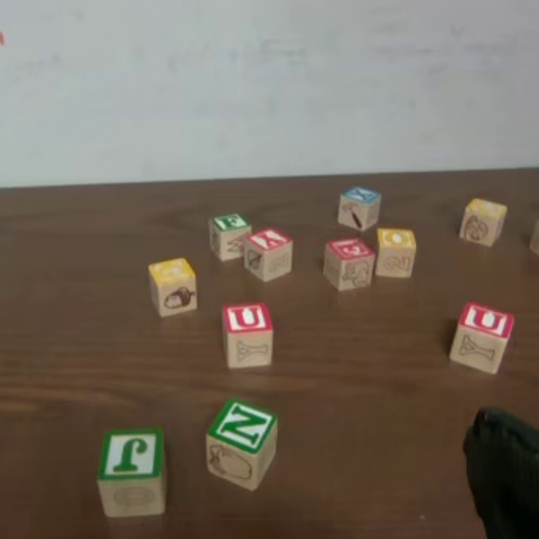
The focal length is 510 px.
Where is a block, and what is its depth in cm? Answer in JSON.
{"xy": [240, 443], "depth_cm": 25.6}
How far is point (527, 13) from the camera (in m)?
0.54
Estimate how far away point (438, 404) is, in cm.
31.2
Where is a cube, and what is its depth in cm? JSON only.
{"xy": [131, 467], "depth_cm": 24.5}
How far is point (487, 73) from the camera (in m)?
0.57
